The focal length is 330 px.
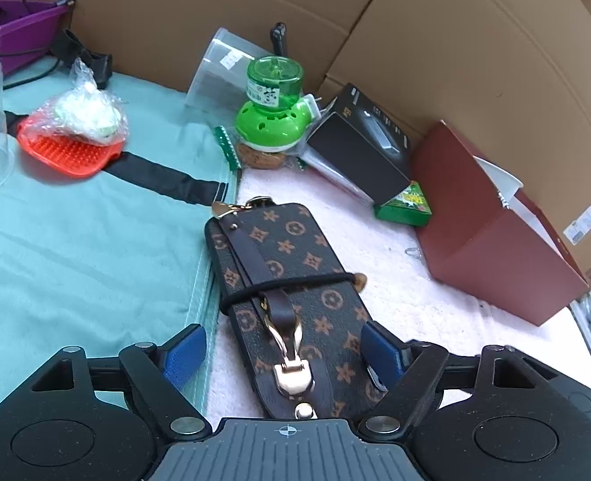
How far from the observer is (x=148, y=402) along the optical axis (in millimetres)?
65

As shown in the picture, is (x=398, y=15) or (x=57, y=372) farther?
(x=398, y=15)

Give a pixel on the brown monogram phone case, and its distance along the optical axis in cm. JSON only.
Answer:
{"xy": [289, 293], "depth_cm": 14.7}

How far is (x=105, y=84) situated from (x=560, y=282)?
0.599 meters

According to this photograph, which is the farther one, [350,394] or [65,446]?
[350,394]

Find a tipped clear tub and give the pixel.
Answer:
[218,67]

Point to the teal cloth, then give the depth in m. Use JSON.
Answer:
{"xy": [50, 259], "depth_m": 0.150}

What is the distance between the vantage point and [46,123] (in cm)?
17.7

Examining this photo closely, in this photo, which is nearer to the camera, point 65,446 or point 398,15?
point 65,446

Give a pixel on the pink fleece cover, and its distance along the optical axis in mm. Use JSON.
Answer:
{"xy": [427, 303], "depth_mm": 288}

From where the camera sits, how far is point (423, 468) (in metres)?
0.047

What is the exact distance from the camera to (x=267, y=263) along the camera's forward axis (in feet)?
0.517

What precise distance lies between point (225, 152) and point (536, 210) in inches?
20.74

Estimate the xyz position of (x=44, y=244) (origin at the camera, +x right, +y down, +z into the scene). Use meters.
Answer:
(-0.147, 0.001, 0.154)

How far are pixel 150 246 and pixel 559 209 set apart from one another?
2.185 feet

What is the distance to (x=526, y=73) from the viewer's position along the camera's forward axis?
1.083 ft

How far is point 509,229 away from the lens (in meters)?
0.267

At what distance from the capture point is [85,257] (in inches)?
6.44

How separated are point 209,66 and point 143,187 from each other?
13.9 cm

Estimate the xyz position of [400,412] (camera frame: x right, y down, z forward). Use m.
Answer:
(0.023, 0.037, 0.062)

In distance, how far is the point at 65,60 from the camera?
264 mm
